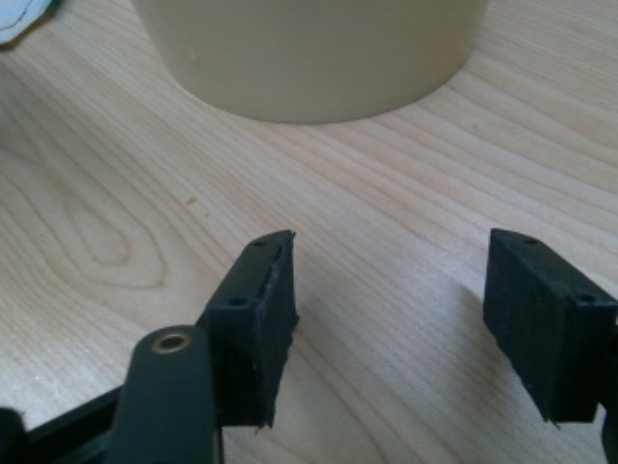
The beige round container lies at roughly 0.122 metres from the camera.
